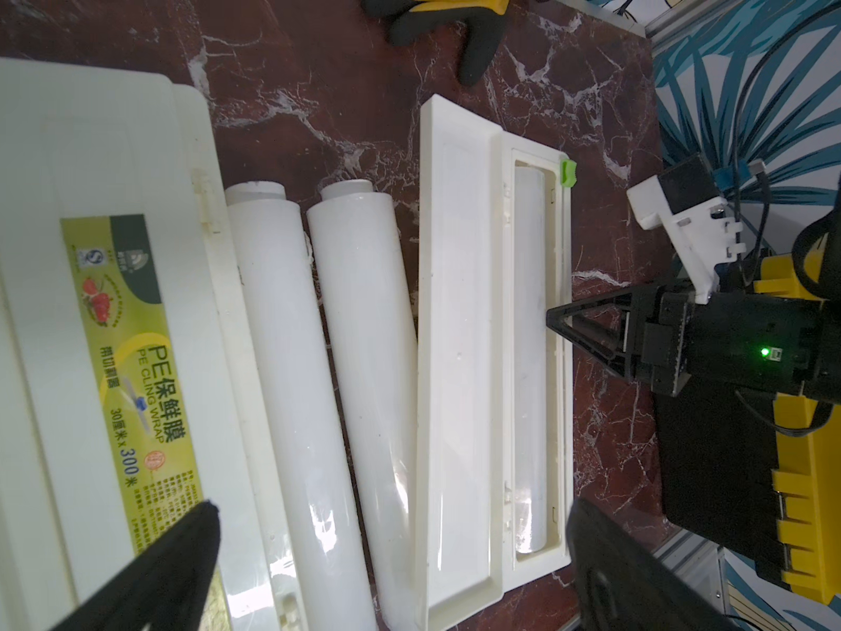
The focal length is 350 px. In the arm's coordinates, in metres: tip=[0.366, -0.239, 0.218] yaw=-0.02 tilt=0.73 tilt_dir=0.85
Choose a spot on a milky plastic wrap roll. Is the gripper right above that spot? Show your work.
Milky plastic wrap roll: at (352, 222)
Where the gripper would land: (275, 415)
Gap right in the image ≈ 0.047 m
Gap up in the image ≈ 0.120 m
Image right, in the arm's axes = (cos(yaw), sin(yaw)) = (cos(-0.02), sin(-0.02)) = (1.000, -0.020)
Image up, in the arm's axes = (-sin(yaw), cos(yaw)) = (0.020, 1.000)
Move = gap right · image right + gap up · image up = 0.047 · (1.000, -0.020) + 0.120 · (0.020, 1.000) = (0.049, 0.119) m
Goal = tip + move = (0.366, -0.239) + (0.049, 0.119) = (0.415, -0.120) m
Length of the move = √(0.049² + 0.119²) = 0.129 m
Lined up (within 0.02 m)? 0.129 ≥ 0.02, so no
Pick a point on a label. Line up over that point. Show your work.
Label: at (110, 257)
Where the gripper would land: (275, 415)
Gap right in the image ≈ -0.080 m
Gap up in the image ≈ 0.078 m
Image right, in the arm's axes = (cos(yaw), sin(yaw)) = (cos(-0.02), sin(-0.02)) = (1.000, -0.020)
Image up, in the arm's axes = (-sin(yaw), cos(yaw)) = (0.020, 1.000)
Move = gap right · image right + gap up · image up = -0.080 · (1.000, -0.020) + 0.078 · (0.020, 1.000) = (-0.078, 0.080) m
Goal = tip + move = (0.366, -0.239) + (-0.078, 0.080) = (0.288, -0.159) m
Length of the move = √((-0.078)² + 0.080²) = 0.112 m
Lined up already (within 0.02 m)? 0.112 ≥ 0.02, so no
